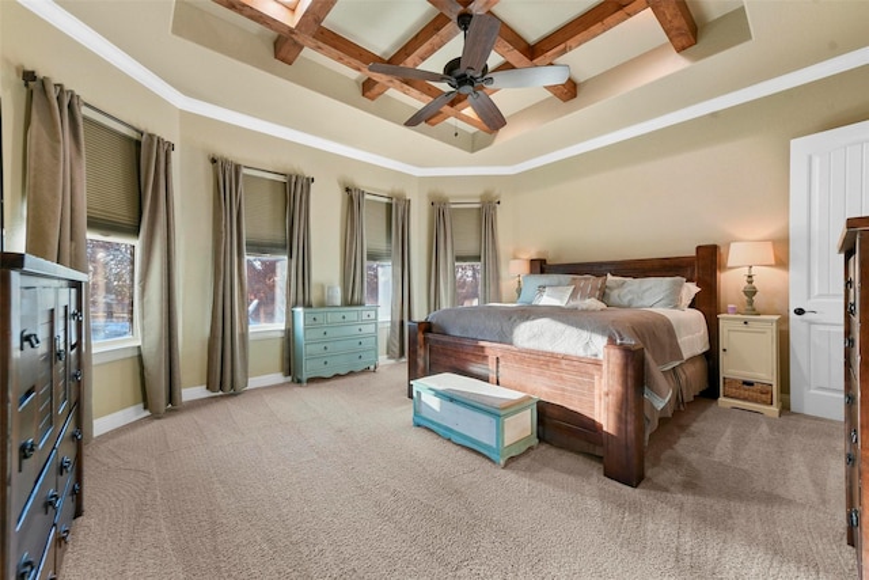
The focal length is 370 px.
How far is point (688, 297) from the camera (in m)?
3.586
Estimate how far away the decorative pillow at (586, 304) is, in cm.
339.1
